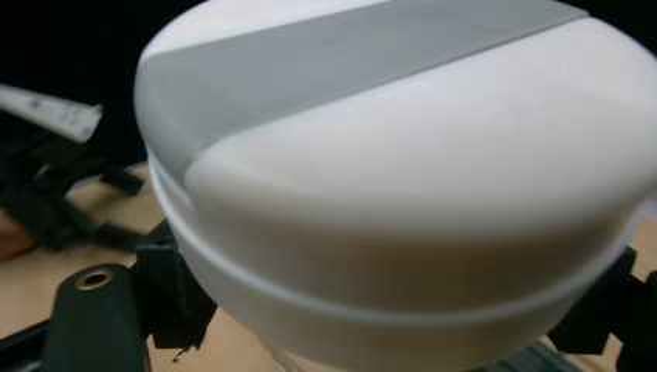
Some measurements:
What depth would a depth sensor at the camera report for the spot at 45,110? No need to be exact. 0.26 m from the camera.
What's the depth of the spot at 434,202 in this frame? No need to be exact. Close to 0.04 m.
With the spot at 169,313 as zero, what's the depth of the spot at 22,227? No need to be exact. 0.18 m farther.
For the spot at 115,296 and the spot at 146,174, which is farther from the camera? The farther one is the spot at 146,174.
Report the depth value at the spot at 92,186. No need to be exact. The spot at 92,186 sits about 0.39 m away.
